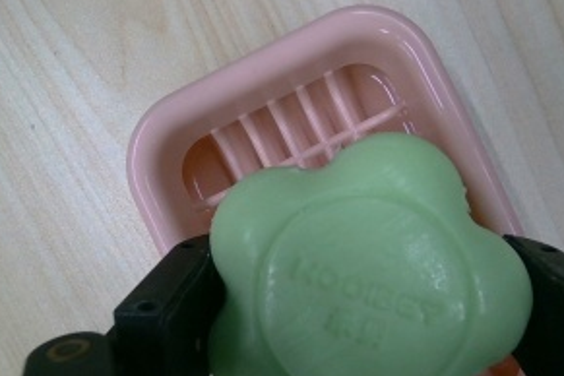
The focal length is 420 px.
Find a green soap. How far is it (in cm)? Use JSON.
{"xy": [378, 301], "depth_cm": 6.9}
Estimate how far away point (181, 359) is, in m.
0.07
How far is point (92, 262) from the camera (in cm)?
14.1
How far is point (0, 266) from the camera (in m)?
0.14
